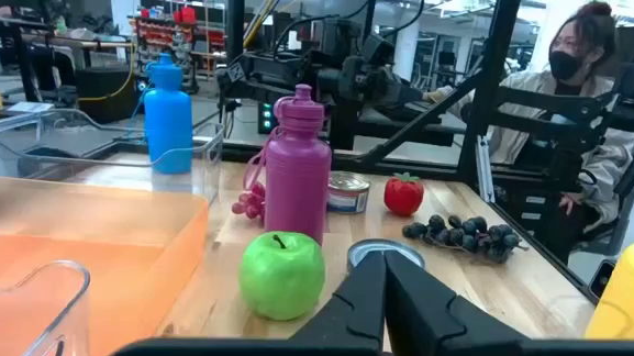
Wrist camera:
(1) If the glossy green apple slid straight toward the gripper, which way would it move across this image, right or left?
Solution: right
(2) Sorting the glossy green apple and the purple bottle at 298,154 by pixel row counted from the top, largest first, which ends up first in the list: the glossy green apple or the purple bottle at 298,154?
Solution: the glossy green apple
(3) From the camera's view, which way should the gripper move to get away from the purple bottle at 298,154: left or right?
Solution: right
